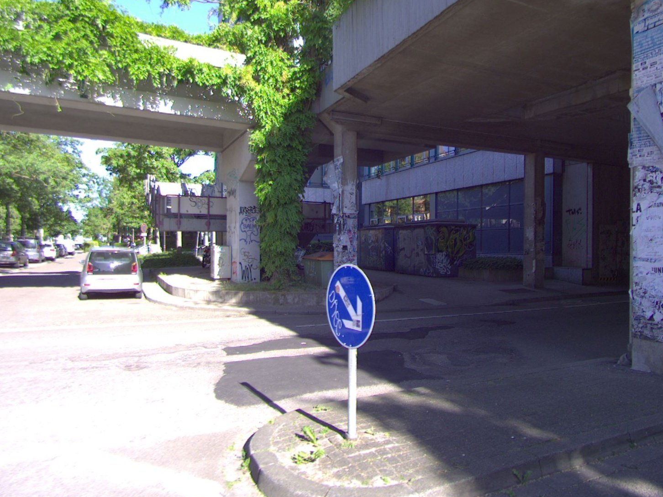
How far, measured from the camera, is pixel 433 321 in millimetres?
9330

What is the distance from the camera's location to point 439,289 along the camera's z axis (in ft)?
46.8

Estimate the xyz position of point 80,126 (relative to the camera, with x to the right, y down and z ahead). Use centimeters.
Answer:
(-772, -361, 1392)

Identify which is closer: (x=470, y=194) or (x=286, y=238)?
(x=286, y=238)

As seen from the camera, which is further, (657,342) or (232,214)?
(232,214)

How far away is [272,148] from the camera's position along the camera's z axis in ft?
38.5

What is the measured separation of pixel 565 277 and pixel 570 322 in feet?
31.3

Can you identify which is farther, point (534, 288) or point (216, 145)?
point (216, 145)

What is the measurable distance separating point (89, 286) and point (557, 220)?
17.0 metres

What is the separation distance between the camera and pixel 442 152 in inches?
980

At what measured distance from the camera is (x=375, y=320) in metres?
9.34

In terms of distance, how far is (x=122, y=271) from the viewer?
12973 mm

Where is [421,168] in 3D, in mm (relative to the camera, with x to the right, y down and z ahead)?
(5169, -4442, 25704)

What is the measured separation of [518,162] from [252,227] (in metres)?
12.2

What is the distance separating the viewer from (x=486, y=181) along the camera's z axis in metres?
21.2

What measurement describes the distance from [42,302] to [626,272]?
12444mm

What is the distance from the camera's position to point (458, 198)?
75.9ft

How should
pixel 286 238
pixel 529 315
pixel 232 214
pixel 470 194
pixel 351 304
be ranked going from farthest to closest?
pixel 470 194 > pixel 232 214 > pixel 286 238 > pixel 529 315 > pixel 351 304

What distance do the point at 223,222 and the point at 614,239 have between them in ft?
50.9

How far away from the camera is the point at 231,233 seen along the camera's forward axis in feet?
47.1

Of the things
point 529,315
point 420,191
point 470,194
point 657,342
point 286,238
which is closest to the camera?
point 657,342

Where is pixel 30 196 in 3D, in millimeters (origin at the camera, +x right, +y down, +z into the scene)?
(-25670, -4252, 38820)

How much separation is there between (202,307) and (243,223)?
3.52m
